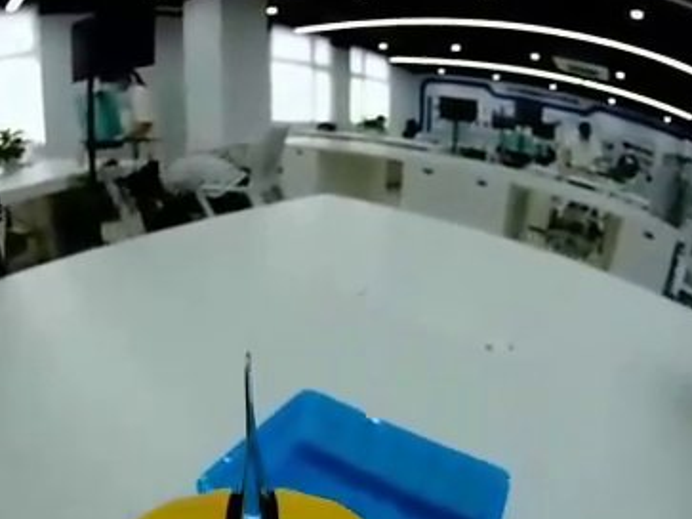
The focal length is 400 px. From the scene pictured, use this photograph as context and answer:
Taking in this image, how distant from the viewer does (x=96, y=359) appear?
1.177 ft

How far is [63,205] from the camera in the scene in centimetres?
213.5

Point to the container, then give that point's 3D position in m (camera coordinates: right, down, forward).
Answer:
[378, 498], at (0.032, 0.168, 0.254)

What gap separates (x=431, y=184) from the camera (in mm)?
2686

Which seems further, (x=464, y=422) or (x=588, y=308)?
(x=588, y=308)

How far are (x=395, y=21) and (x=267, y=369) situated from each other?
5.26 meters

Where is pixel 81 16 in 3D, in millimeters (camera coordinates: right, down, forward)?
(-2635, -2804, 3121)

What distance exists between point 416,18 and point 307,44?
1.87 meters

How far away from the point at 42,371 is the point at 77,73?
186.5 cm

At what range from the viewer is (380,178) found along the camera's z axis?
13.001ft

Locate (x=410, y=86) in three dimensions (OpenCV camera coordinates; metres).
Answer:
(1.196, -2.846, 6.268)

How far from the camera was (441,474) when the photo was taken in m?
0.24

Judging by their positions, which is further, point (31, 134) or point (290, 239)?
point (31, 134)

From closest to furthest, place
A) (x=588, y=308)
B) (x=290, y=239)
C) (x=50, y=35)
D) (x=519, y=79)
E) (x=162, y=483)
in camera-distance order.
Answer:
(x=162, y=483)
(x=588, y=308)
(x=290, y=239)
(x=50, y=35)
(x=519, y=79)

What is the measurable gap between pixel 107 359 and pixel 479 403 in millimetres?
390

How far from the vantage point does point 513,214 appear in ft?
8.73

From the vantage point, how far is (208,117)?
3787mm

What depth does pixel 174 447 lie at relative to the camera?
27.3 cm

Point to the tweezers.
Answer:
(248, 449)
